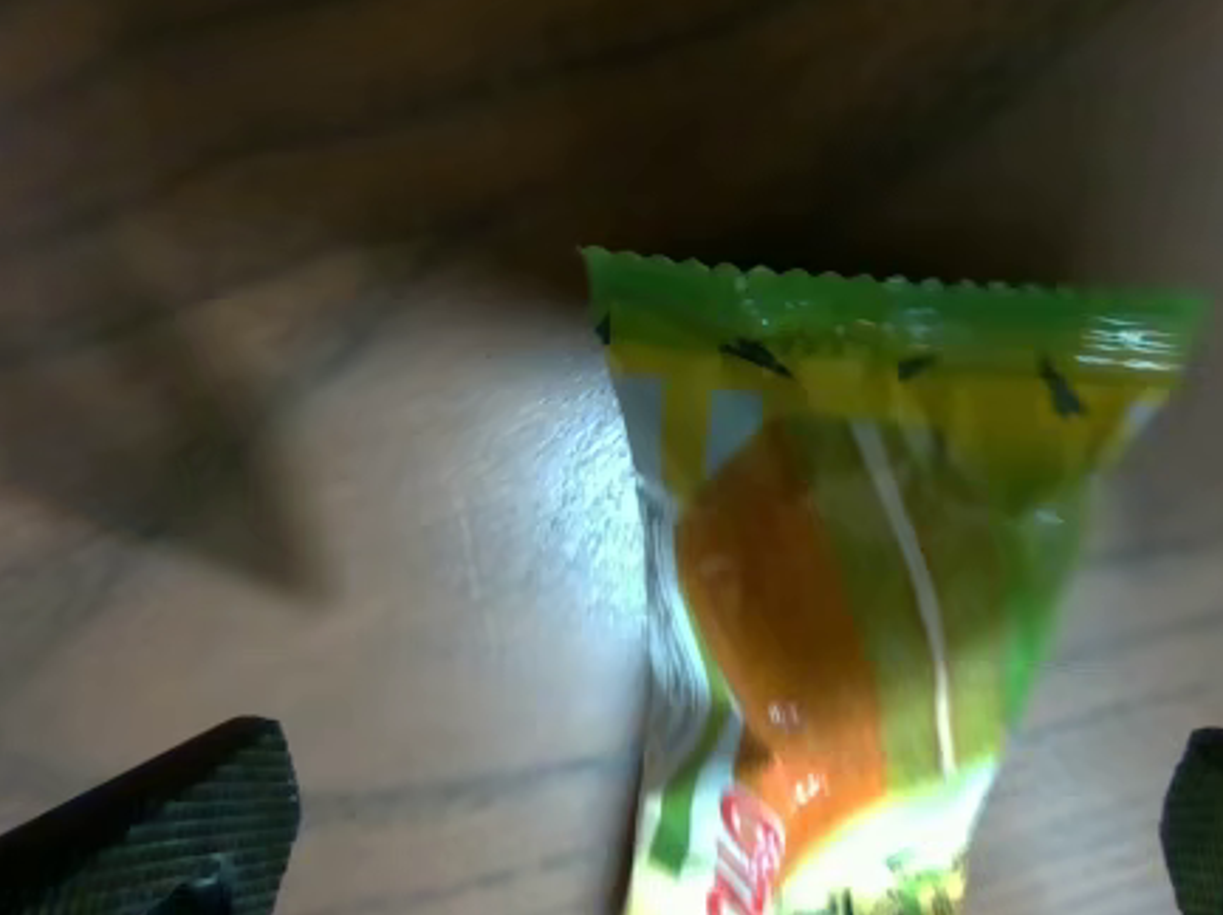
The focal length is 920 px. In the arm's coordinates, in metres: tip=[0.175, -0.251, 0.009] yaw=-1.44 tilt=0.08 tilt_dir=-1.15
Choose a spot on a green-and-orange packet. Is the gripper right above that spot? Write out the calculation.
Green-and-orange packet: at (877, 422)
Going straight down, the gripper lands at: (715, 771)
Gap right in the picture ~ 0.015 m
Gap up in the picture ~ 0.037 m
Picture right, in the arm's axes = (cos(yaw), sin(yaw)) = (cos(-1.44), sin(-1.44)) = (0.130, -0.991)
Picture up, in the arm's axes = (-sin(yaw), cos(yaw)) = (0.991, 0.130)
Move = gap right * picture right + gap up * picture up = 0.015 * (0.130, -0.991) + 0.037 * (0.991, 0.130) = (0.039, -0.010) m
New position = tip + move = (0.175, -0.251) + (0.039, -0.010) = (0.214, -0.261) m
Distance to move = sqrt(0.039**2 + (-0.010)**2) = 0.040 m
Lined up (within 0.02 m)? 0.040 >= 0.02, so no
